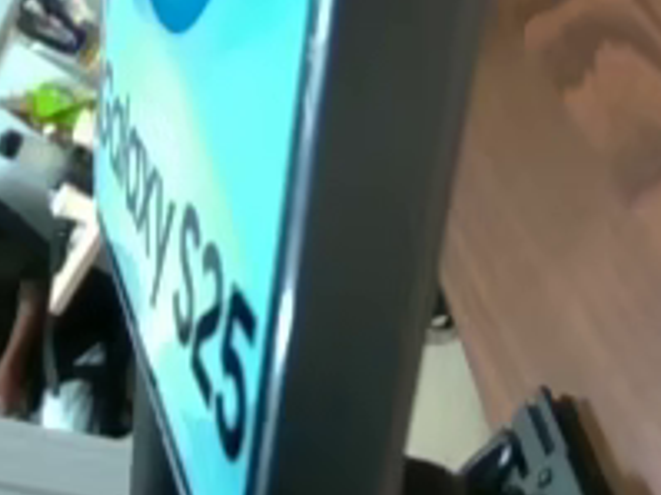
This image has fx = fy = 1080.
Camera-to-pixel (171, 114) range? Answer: ~71 millimetres.
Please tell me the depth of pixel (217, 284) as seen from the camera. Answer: ~60 millimetres.
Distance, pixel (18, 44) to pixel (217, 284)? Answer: ~2521 millimetres.
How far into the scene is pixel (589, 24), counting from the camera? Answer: ~709 millimetres.
